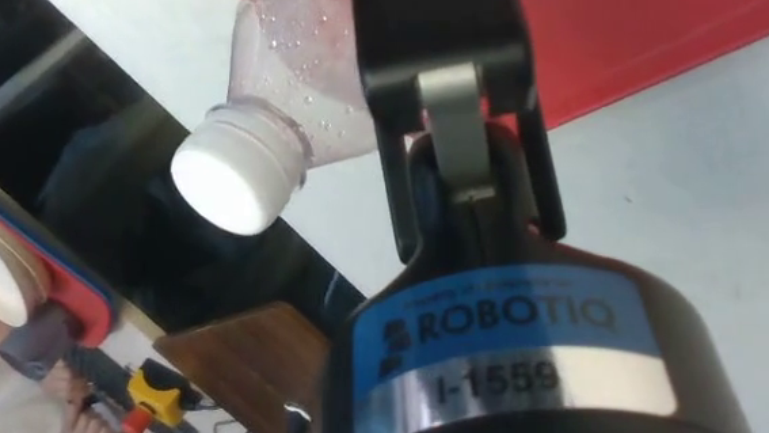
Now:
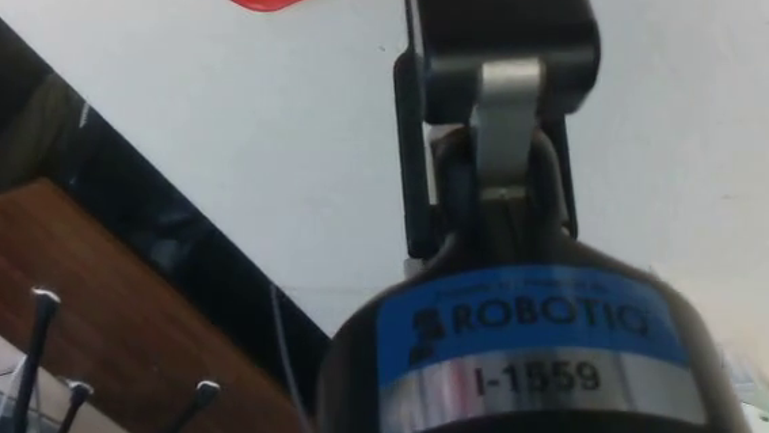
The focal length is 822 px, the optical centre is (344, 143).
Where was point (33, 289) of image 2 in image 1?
[285, 406]
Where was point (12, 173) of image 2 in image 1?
[285, 269]
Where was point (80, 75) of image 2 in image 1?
[295, 213]
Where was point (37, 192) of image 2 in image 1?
[277, 315]
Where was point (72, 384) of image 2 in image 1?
out of view
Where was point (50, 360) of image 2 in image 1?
out of view
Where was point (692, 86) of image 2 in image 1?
out of view
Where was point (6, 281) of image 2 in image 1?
[260, 395]
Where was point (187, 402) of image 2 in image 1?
out of view
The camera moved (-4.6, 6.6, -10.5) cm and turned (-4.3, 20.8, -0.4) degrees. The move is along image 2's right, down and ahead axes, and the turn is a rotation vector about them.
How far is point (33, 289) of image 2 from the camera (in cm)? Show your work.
In image 1: (285, 406)
Lens distortion: small
Corrected for the turn = (285, 406) rotated by (4.3, -20.8, 0.4) degrees = (-35, 360)
Disparity in y = 360 - 289 = 71 px
Pixels from centre = 360 - 143 = 217 px
Depth = (focal length * move down - pixels from centre * move ahead) / disparity = (822 * 6.6 - 217 * (-10.5)) / 71 = (5425.2 - (-2278.5)) / 71 = 7703.7 / 71 = 108.5 cm
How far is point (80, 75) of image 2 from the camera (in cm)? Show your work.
In image 1: (295, 213)
Lens distortion: small
Corrected for the turn = (295, 213) rotated by (4.3, -20.8, 0.4) degrees = (-25, 153)
Disparity in x = -25 - 80 = -105 px
Pixels from centre = -25 - 344 = -369 px
Depth = (focal length * move right - pixels from centre * move ahead) / disparity = (822 * (-4.6) - (-369) * (-10.5)) / (-105) = (-3781.2 - 3874.5) / (-105) = -7655.7 / (-105) = 72.9 cm
